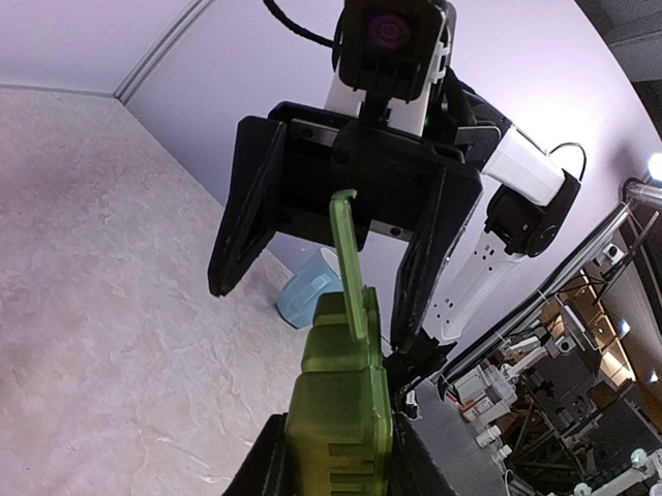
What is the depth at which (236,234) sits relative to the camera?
0.134m

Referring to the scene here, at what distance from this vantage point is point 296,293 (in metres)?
0.523

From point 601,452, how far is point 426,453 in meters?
3.883

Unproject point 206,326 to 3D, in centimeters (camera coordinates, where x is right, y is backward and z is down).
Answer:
(-13.9, -38.3, 8.6)

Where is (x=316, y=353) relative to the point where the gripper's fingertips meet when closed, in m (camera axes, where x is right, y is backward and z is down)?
(-0.006, -0.005, -0.021)

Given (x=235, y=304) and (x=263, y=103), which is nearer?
(x=235, y=304)

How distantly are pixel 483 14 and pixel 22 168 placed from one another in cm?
84.6

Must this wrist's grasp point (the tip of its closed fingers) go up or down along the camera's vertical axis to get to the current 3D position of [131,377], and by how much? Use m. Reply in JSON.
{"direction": "down", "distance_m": 0.053}

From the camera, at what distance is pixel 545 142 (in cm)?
70.1

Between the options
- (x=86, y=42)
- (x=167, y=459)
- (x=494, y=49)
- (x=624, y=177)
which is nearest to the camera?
(x=167, y=459)

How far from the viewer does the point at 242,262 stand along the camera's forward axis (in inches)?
5.74

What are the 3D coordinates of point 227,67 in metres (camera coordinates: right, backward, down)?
(-0.218, -0.674, -0.376)

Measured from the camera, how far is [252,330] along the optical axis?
1.490 feet

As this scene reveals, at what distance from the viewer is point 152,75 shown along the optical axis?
67.7 cm

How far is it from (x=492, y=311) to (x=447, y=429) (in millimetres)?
304

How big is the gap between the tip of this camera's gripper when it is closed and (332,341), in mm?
26

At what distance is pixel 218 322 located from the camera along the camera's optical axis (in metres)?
0.407

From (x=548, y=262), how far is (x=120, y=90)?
3.501 ft

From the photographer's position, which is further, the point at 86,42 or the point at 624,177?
the point at 624,177

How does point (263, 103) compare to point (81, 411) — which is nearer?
point (81, 411)

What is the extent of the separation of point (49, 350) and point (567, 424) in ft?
13.859

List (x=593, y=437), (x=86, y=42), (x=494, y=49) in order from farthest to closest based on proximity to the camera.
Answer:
(x=593, y=437)
(x=494, y=49)
(x=86, y=42)

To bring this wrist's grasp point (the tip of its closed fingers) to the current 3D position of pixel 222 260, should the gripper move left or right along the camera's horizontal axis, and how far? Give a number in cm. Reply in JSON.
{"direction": "left", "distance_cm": 4.2}

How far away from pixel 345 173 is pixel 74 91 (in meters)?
0.637

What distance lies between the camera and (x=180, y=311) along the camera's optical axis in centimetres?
36.5

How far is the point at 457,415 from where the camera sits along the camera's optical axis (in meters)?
0.825

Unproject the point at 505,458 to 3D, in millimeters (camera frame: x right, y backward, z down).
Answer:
(448, -765, 542)
